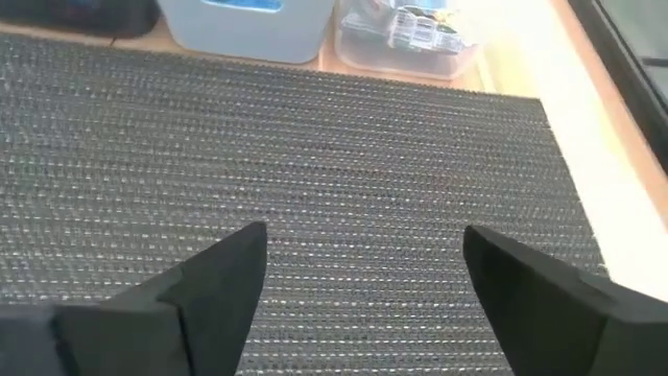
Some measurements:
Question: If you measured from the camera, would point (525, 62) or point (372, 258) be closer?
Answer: point (372, 258)

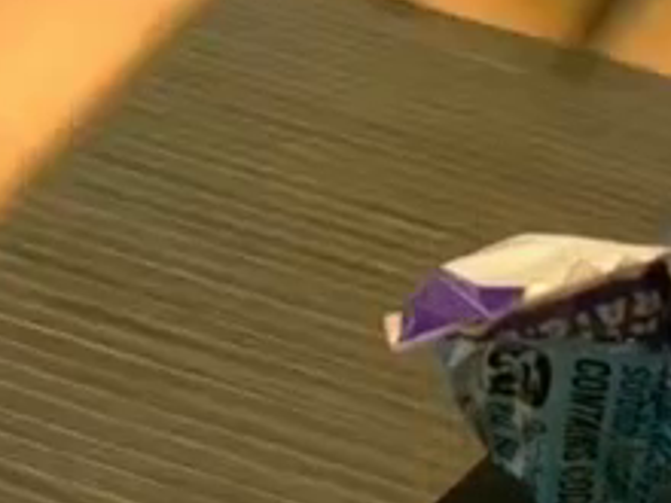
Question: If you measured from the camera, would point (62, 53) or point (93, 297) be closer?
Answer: point (93, 297)

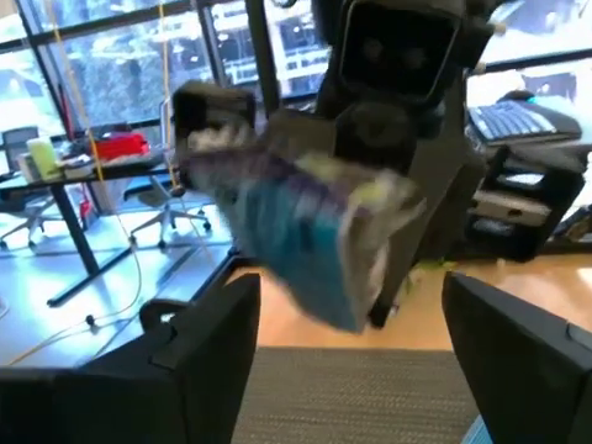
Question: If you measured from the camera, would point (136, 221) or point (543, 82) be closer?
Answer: point (543, 82)

